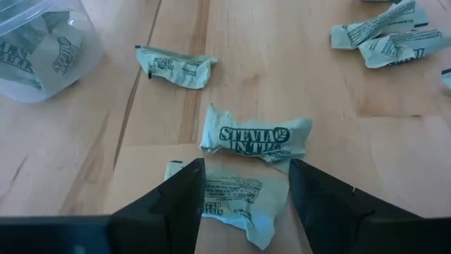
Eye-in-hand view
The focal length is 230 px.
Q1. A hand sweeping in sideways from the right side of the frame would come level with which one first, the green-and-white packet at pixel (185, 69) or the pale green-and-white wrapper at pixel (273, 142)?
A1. the pale green-and-white wrapper

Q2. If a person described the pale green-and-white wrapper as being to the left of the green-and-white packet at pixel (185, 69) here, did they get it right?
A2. no

